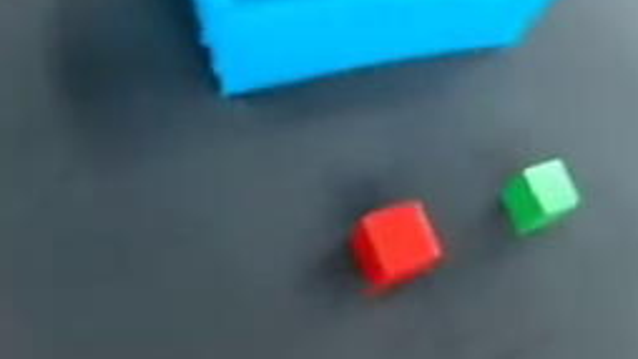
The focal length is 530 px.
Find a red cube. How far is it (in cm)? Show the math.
Position in the image: (393, 242)
Opposite edges: (379, 209), (407, 279)
Apparent size = √((407 − 379)² + (279 − 209)²) = 75 px
Real size ≈ 3.6 cm
Depth = focal length × real size ÷ apparent size = 530 × 3.6 ÷ 75 = 25.4 cm
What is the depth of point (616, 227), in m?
0.318
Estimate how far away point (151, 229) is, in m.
0.259
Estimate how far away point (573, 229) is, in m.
0.309
